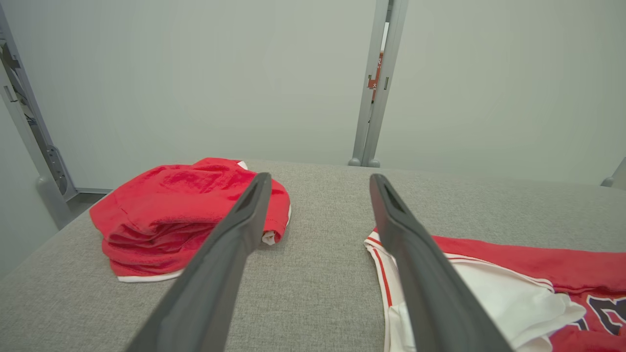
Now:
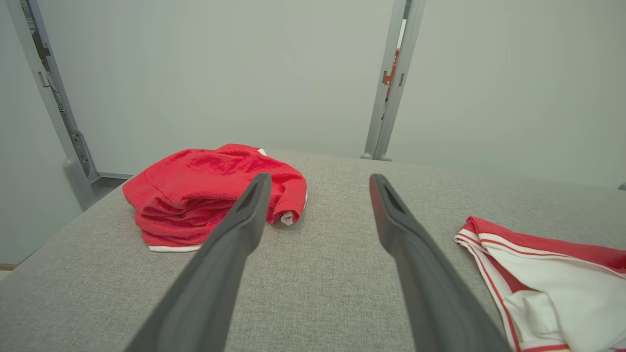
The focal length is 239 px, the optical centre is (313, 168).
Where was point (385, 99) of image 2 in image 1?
[371, 103]
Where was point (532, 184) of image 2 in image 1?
[520, 185]
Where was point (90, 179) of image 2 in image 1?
[67, 196]
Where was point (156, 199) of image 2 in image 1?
[122, 226]
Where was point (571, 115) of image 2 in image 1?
[554, 113]
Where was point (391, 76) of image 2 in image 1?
[376, 79]
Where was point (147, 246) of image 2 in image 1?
[116, 276]
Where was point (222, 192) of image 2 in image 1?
[195, 214]
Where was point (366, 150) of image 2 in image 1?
[353, 155]
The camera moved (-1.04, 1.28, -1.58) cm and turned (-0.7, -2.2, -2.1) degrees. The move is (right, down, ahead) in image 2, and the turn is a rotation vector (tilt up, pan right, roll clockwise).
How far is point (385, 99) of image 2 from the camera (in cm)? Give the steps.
Match in image 1: (371, 103)
Lens distortion: small
Without the rotation = (371, 103) rotated by (0.7, 2.2, 2.1) degrees = (383, 102)
Disparity in y = 102 - 99 = 3 px, too small to triangulate
Depth ≈ 72.0 cm
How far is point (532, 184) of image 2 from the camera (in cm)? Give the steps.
Match in image 1: (520, 185)
Lens distortion: too large to triangulate
Depth ≈ 44.3 cm
